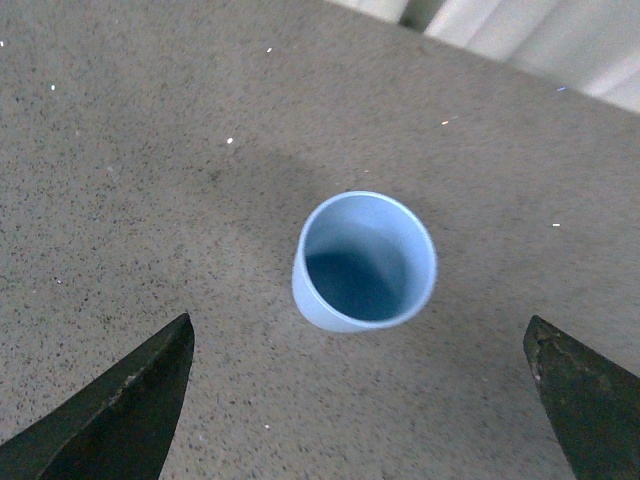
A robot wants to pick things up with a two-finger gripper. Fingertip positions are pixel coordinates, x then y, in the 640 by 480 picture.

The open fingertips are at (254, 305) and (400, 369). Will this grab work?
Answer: No

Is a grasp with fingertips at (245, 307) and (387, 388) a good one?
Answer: No

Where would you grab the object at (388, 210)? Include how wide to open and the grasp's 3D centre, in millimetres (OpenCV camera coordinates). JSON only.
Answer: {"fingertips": [[291, 245], [385, 336]], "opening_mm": 90, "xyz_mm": [13, 31, 277]}

